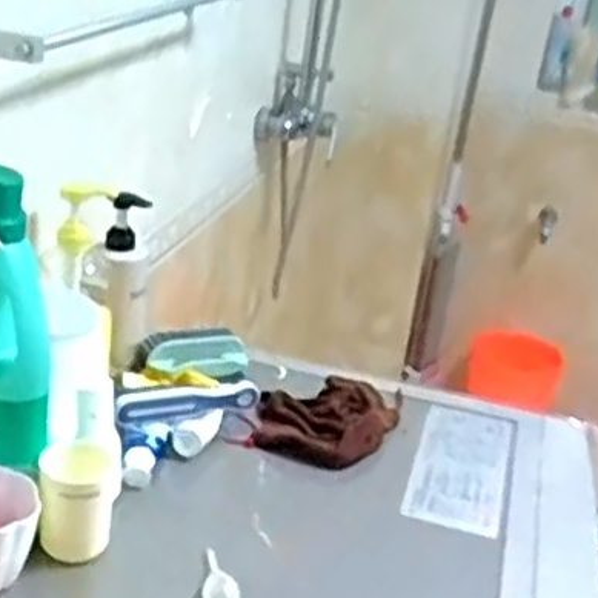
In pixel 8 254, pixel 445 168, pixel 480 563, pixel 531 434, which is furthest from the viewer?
pixel 445 168

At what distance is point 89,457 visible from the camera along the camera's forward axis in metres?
0.91

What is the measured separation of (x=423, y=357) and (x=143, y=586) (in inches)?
80.00

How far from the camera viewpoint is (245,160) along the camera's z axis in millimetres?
1988

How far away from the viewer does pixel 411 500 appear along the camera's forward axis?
105.7 cm

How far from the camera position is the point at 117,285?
1.14m

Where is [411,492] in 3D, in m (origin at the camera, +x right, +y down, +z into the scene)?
(0.120, 0.208, 1.078)

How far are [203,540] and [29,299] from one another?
0.29m

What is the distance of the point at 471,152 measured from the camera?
9.428 ft

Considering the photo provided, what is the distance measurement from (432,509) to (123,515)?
1.053 ft

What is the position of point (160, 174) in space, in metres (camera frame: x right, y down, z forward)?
(-0.213, -0.191, 1.549)

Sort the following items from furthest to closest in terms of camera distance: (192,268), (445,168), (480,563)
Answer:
1. (445,168)
2. (192,268)
3. (480,563)

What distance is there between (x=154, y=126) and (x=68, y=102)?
0.14 metres

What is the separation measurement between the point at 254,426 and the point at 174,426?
3.69 inches

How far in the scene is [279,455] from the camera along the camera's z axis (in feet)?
3.59

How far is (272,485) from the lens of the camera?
1.05m

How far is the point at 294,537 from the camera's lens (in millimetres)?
973

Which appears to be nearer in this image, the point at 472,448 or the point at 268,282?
the point at 472,448

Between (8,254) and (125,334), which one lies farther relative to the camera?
(125,334)

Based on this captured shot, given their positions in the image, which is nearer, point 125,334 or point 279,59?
point 125,334

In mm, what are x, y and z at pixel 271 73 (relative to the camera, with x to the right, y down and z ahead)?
(-54, -431, 1956)

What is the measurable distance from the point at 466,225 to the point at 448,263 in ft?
0.39

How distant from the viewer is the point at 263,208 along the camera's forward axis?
2076 millimetres
